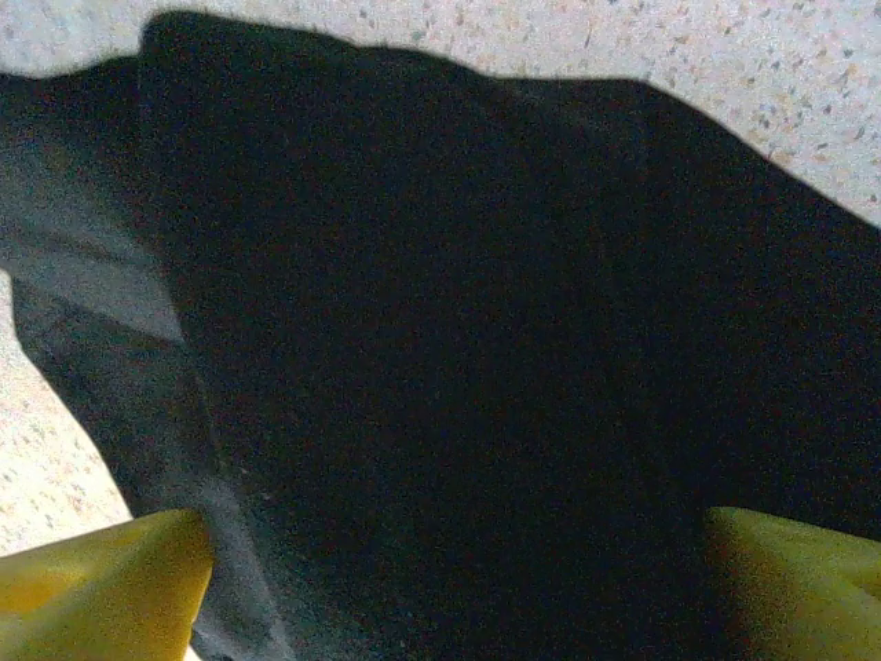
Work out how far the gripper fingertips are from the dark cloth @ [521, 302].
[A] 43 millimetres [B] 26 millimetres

[A] 43 millimetres

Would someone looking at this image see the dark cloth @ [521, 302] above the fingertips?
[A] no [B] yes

[B] yes

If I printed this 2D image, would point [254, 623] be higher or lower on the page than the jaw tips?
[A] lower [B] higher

[A] lower

